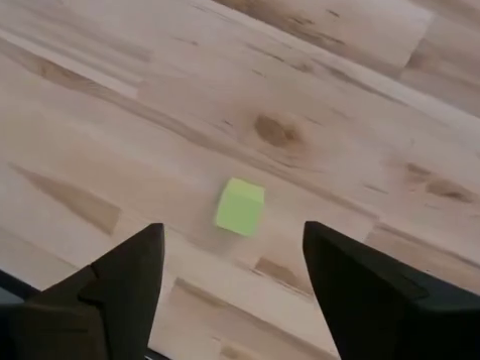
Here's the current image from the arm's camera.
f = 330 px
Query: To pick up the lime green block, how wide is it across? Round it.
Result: 3 cm
